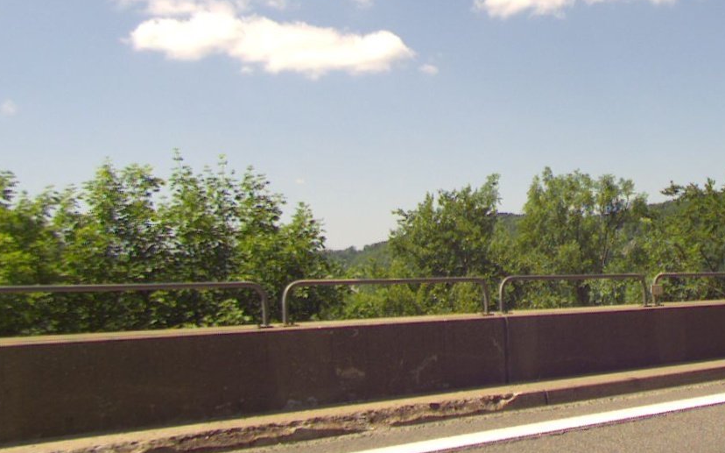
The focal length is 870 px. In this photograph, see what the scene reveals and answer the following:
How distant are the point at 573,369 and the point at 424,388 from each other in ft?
6.58

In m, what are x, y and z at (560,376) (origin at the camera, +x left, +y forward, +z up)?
(-2.18, 9.37, -1.59)

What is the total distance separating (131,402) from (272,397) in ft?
3.80

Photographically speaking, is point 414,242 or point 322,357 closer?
point 322,357

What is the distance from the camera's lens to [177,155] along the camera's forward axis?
15.2 meters

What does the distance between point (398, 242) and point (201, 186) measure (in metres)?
8.39

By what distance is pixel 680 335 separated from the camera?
34.4ft

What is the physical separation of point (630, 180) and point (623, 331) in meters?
20.4

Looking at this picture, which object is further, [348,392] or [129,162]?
[129,162]

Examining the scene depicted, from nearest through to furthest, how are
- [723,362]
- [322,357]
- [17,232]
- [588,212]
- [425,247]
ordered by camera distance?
[322,357]
[723,362]
[17,232]
[425,247]
[588,212]

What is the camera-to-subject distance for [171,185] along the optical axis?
15218mm

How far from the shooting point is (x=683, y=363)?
10035 mm

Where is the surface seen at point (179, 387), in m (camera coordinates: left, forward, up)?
(1.46, 7.49, -1.27)

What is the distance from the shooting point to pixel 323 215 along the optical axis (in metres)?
14.9

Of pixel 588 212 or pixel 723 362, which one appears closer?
pixel 723 362

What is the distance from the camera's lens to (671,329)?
34.2 ft

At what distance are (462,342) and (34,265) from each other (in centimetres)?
722

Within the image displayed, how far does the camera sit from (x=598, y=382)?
8925 mm

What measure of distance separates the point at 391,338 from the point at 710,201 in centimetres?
2294

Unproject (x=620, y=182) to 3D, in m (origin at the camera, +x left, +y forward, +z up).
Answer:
(-8.99, 29.44, 1.49)

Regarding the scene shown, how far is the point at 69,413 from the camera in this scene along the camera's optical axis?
708cm

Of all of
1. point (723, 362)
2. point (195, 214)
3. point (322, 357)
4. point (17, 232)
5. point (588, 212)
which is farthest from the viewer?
point (588, 212)

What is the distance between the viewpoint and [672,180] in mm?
28959
